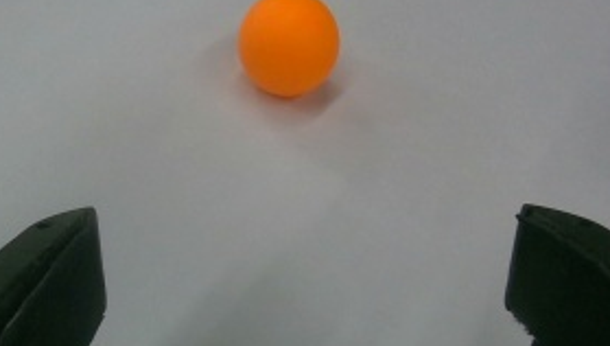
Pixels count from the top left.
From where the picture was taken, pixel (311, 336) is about 5.5 inches away.
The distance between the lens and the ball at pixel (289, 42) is 6.9 inches.
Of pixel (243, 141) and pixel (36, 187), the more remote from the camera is pixel (243, 141).
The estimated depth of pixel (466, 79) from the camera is 8.9 inches.
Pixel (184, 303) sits 5.5 inches from the camera.
